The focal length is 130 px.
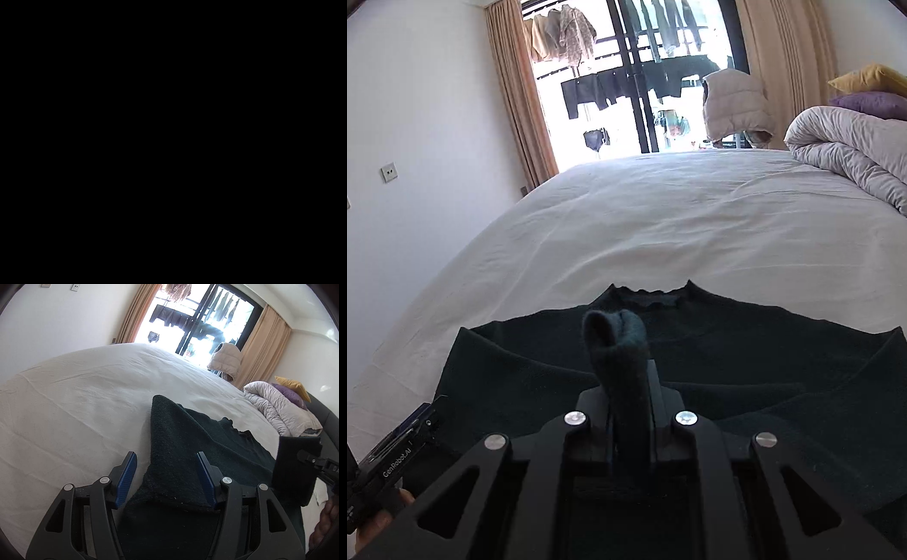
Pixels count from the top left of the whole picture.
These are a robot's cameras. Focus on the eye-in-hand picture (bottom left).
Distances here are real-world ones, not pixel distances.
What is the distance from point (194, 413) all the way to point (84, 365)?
0.253 metres

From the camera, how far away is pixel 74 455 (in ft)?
0.307

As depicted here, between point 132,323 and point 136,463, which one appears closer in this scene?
point 136,463

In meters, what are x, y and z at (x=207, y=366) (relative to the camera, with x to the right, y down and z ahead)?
(0.668, -0.871, 1.897)

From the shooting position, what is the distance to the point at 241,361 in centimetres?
185.7

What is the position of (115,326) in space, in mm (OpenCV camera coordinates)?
(-774, -1437, 1509)

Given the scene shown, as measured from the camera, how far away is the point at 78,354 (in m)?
0.253

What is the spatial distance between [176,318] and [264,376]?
2502 mm

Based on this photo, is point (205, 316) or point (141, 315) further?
point (205, 316)

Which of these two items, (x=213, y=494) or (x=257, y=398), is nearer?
(x=213, y=494)

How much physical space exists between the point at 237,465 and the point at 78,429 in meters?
0.221

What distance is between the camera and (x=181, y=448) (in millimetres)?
149

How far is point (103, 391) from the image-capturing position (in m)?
0.186

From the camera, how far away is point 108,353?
13.38 inches

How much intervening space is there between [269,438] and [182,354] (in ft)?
6.997

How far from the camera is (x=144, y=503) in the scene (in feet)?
0.295

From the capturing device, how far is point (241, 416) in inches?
18.37
